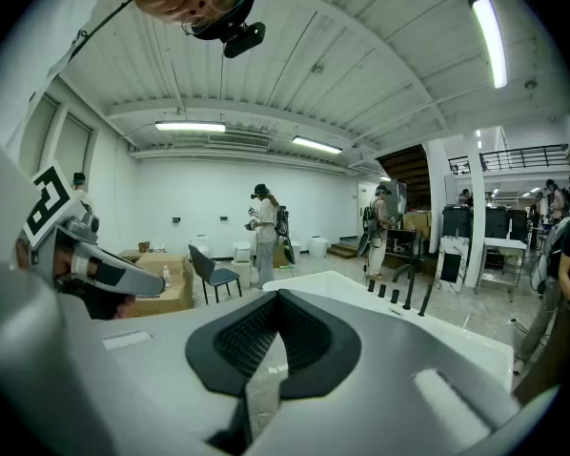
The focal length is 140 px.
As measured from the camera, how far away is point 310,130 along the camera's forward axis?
2.61 meters

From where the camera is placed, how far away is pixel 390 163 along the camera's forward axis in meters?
3.27

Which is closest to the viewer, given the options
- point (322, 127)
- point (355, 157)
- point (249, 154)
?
point (322, 127)

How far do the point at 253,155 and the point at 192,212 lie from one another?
1.97 metres

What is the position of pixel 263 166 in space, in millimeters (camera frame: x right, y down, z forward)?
(-561, -1631, 3616)

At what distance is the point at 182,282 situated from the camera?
4.013 ft

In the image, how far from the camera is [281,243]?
3.07 meters

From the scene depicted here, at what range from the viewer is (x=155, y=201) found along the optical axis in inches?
106.95

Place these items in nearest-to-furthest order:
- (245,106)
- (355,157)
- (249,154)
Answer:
(245,106) < (249,154) < (355,157)

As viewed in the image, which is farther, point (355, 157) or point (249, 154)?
point (355, 157)

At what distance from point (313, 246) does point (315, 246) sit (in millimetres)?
64

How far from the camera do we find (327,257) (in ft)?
12.56

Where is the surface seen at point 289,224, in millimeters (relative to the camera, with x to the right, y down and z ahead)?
(117, -90, 3943)

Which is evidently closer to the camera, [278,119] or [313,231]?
[278,119]

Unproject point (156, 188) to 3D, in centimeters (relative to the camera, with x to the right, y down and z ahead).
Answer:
(-309.0, -94.8, 270.1)

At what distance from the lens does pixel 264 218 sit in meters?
1.81

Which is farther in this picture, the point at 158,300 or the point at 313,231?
the point at 313,231

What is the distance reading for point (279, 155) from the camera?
333.0cm

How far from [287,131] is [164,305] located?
3.36 meters

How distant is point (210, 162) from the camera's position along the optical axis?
313.6cm

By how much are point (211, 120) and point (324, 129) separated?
209.4 cm

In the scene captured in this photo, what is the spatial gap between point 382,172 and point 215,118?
16.772 feet

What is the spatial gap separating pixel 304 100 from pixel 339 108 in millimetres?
605
